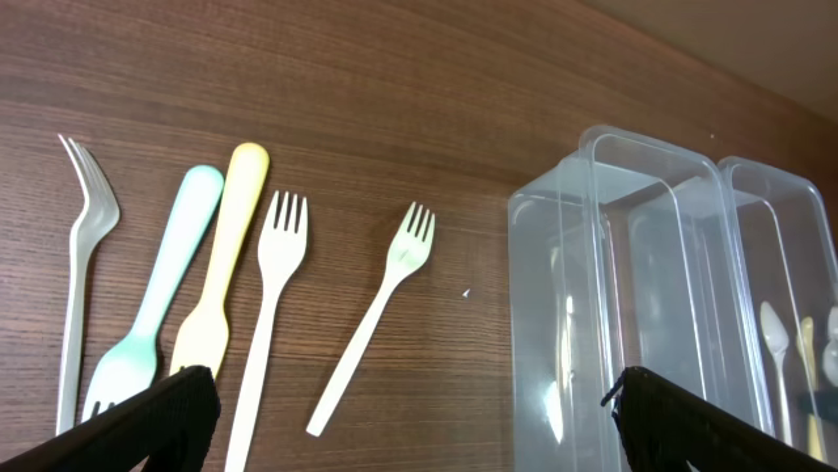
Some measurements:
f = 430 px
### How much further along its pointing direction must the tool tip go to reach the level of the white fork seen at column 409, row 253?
About 18.2 cm.

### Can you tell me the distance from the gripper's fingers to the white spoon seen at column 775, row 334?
Around 42.8 cm, I'd say.

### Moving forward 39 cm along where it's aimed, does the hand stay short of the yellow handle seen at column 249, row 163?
no

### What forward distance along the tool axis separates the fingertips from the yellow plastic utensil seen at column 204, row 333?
11.5 cm along the approach axis.

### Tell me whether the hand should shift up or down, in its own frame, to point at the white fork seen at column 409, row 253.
The gripper should go down.

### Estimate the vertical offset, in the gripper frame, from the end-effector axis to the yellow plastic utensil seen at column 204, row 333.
Go 7.8 cm down.

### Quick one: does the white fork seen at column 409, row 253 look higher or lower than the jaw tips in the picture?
In the picture, the white fork seen at column 409, row 253 appears higher than the jaw tips.

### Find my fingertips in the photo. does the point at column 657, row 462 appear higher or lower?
In the photo, the point at column 657, row 462 appears lower than the fingertips.

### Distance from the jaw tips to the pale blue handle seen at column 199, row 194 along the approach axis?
16.2 cm from the fingertips.

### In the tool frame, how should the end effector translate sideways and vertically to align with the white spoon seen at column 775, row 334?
You'd move 31.8 cm right and 17.1 cm down.

